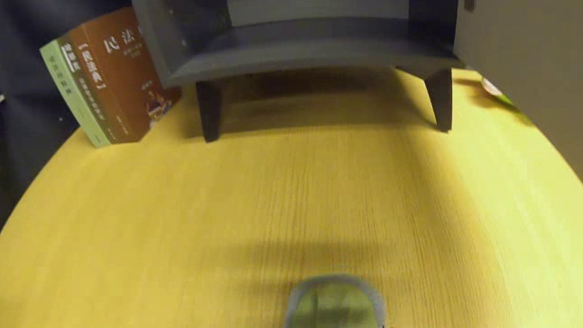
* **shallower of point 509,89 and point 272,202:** Point 509,89
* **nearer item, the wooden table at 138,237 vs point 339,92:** The wooden table at 138,237
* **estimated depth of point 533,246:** 20.6 centimeters
